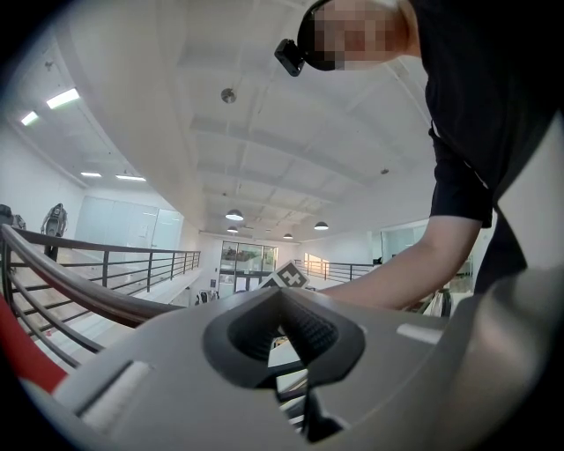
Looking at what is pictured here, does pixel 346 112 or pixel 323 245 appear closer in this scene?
pixel 346 112

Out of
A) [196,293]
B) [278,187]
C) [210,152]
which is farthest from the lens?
[196,293]

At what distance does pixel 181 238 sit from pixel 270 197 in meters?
3.532

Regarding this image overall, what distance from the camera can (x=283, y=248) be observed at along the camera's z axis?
24.714ft

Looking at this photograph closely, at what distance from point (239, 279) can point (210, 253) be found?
2.170m

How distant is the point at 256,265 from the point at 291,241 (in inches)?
96.74

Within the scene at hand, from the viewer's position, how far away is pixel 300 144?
272.1 cm

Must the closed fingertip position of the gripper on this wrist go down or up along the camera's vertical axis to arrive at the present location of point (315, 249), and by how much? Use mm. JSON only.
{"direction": "down", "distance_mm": 1109}

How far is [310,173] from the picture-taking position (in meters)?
3.769

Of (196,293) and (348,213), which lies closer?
(348,213)

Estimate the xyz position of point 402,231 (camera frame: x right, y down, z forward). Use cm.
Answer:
(470.5, 17.2, 417.2)

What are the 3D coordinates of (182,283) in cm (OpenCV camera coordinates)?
(-299.4, 171.0, 331.5)

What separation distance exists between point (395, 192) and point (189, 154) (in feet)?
18.595

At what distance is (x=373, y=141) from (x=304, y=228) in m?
5.029

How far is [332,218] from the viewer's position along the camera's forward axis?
17.187 ft

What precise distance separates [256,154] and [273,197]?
7.077 ft

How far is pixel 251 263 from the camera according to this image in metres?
7.463

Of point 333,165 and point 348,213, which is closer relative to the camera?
point 333,165

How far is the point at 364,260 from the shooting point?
4242mm

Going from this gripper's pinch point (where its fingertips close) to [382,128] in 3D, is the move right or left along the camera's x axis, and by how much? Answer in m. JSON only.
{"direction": "right", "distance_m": 1.954}

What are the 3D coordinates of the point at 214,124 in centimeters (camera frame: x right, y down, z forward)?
(-139.0, -211.8, 218.5)

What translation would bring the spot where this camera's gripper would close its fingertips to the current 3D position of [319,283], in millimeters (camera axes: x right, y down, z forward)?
(1708, 2532, 5593)

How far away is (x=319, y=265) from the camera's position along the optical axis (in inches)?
232.92

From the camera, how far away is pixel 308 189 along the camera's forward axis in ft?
14.771

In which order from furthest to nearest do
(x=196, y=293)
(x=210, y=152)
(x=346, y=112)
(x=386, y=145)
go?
(x=196, y=293) > (x=210, y=152) > (x=386, y=145) > (x=346, y=112)

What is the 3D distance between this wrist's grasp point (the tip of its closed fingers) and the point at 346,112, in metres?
2.879

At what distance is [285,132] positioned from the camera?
2423 millimetres
